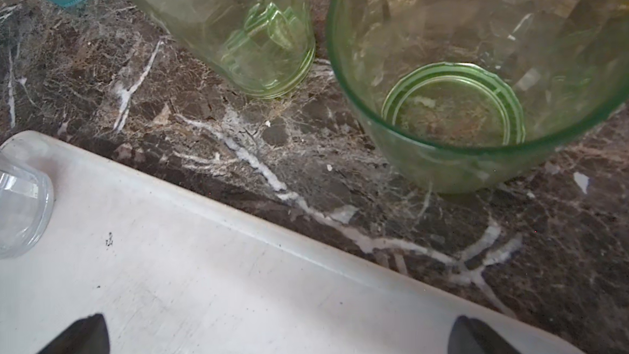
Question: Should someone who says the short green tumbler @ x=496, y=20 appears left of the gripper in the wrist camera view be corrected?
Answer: Yes

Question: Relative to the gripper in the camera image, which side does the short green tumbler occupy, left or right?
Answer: Right

